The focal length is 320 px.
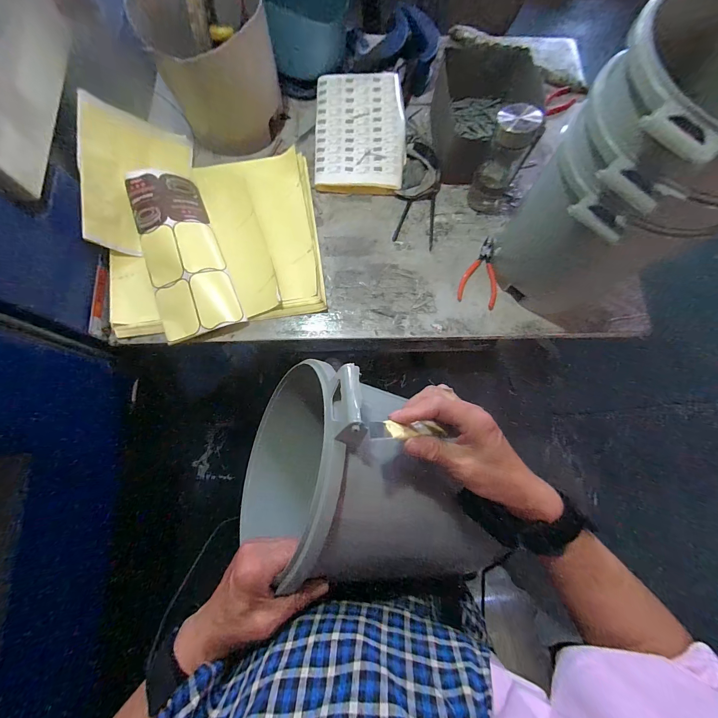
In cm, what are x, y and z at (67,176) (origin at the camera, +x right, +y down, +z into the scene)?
(-48.4, -30.4, 53.4)

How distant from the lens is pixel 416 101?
781 millimetres

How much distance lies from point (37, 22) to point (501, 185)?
0.790 m

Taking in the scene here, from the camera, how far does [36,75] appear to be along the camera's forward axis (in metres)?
0.477

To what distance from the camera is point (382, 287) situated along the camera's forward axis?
63.5cm

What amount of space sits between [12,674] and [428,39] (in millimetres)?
1292

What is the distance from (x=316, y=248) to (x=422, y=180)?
0.877 feet

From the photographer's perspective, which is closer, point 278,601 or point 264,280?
point 278,601

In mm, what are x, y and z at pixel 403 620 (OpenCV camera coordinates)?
(39, 228, 279)

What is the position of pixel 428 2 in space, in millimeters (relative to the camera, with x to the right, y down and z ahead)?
(293, -1509, 1360)

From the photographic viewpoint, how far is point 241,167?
67.4 cm

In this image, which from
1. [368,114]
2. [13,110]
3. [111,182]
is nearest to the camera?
[13,110]

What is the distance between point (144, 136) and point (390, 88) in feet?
1.750

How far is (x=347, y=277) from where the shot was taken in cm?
63.9

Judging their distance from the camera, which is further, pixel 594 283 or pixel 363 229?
pixel 363 229

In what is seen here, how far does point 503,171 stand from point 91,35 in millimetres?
1011

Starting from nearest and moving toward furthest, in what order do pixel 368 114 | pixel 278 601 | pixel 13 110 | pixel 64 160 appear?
pixel 278 601
pixel 13 110
pixel 64 160
pixel 368 114

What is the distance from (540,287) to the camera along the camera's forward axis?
594mm

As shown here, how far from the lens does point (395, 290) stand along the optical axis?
0.635 m

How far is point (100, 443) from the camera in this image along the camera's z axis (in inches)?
21.69

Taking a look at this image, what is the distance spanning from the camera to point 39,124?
1.584 ft

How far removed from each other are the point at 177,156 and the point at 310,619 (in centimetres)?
85.3
